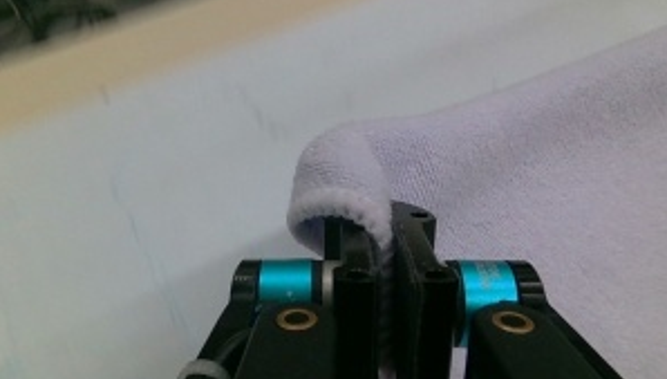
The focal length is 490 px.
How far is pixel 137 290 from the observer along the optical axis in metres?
0.178

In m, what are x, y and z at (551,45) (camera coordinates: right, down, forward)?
(0.114, -0.075, 0.261)

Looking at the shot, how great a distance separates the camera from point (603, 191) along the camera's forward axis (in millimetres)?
202

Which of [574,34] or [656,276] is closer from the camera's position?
[656,276]

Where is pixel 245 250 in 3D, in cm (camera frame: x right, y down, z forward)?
(-3.5, 2.4, 18.9)

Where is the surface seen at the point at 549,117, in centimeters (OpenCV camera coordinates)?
(8.8, -2.9, 20.1)

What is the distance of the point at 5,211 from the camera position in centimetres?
19.9

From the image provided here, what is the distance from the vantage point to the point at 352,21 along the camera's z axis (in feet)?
0.895

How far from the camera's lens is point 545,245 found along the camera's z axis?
187 millimetres

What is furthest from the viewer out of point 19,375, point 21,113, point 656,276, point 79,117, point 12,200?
point 21,113

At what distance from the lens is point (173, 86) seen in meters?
0.243

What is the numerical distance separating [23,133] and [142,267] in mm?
100

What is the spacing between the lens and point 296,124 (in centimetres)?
22.7

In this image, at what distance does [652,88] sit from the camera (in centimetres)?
21.4

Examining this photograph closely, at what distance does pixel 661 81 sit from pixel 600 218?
71 millimetres

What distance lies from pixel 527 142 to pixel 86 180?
18.7 cm

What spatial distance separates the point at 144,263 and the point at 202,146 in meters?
0.060

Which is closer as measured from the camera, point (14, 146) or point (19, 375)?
point (19, 375)

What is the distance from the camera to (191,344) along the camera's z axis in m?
0.167

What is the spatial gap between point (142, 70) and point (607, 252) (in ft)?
0.758

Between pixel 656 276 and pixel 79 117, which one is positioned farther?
pixel 79 117

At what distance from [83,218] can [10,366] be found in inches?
2.41

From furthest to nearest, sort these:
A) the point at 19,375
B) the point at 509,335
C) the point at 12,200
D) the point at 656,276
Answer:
the point at 12,200
the point at 656,276
the point at 19,375
the point at 509,335
